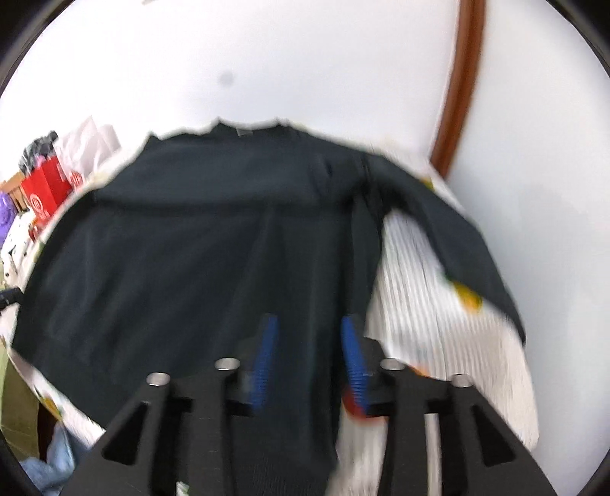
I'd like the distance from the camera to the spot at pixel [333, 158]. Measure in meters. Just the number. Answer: 0.398
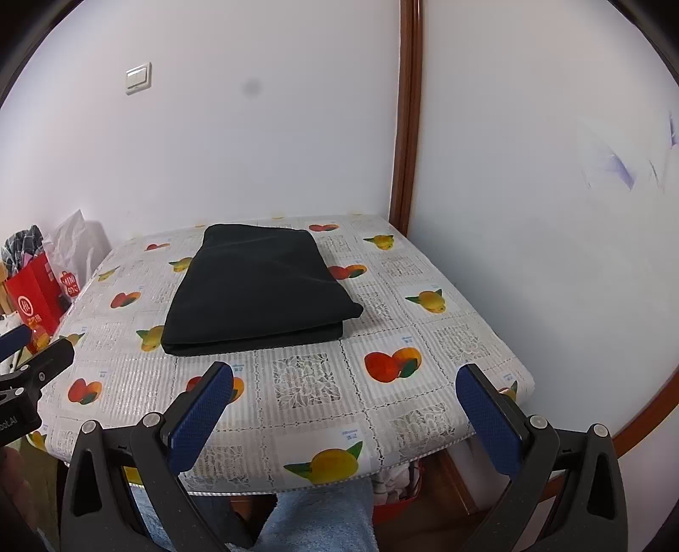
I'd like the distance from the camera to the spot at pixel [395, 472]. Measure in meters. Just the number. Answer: 0.506
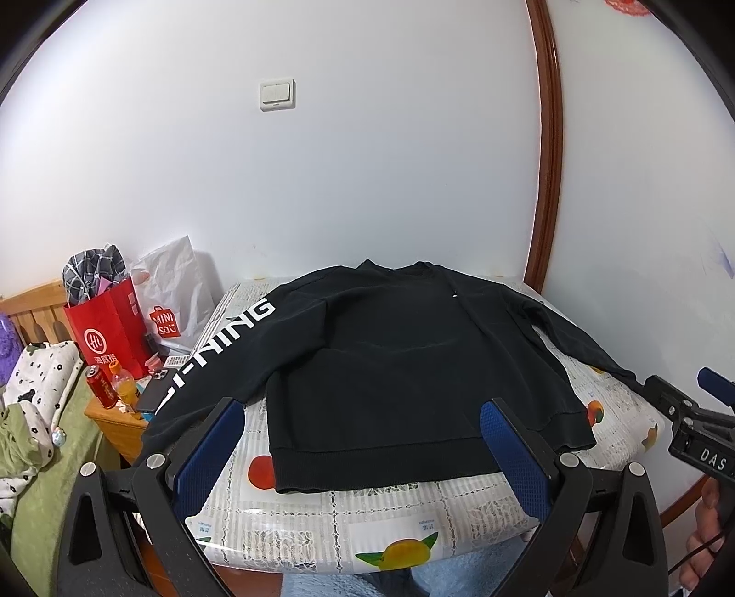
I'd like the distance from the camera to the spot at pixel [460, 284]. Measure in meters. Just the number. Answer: 0.710
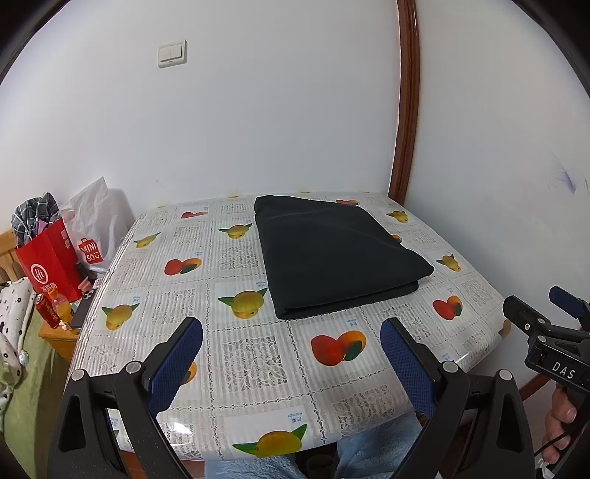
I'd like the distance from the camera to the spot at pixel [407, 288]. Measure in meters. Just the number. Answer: 0.363
